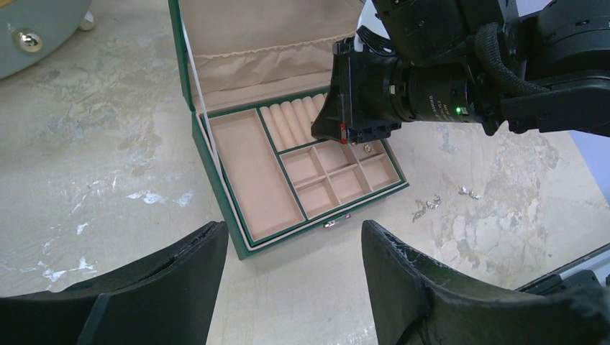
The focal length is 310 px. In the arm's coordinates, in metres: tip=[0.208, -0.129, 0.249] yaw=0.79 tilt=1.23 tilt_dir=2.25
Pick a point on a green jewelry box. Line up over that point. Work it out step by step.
Green jewelry box: pixel (290, 180)
Spot straight below the gripper: (240, 269)
Offset right in the image ≈ 0.043 m
Offset up in the image ≈ 0.095 m
Image right, in the arm's axes = (cos(yaw), sin(yaw)) = (cos(0.79), sin(0.79)) = (0.704, 0.710)
Image up, in the arm's axes = (-sin(yaw), cos(yaw)) = (-0.710, 0.704)
Move = offset right * image right + offset up * image up = 0.043 * (0.704, 0.710) + 0.095 * (-0.710, 0.704) = (-0.037, 0.097) m
Target = tip + move = (0.208, -0.129) + (-0.037, 0.097) = (0.171, -0.032) m
Length of the move = sqrt((-0.037)^2 + 0.097^2) = 0.104 m
Lined up already (within 0.02 m)? 0.104 >= 0.02, so no
